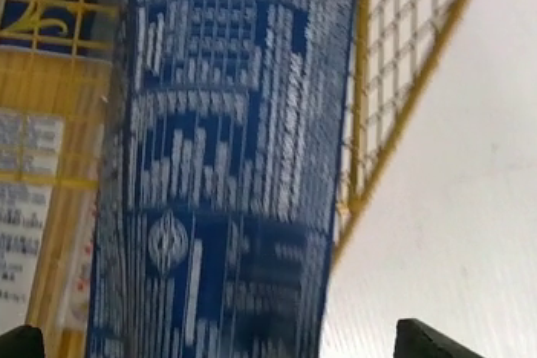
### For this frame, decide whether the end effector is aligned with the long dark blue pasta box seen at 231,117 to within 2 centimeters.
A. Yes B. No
B

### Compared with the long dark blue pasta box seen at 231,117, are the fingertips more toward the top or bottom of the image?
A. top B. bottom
B

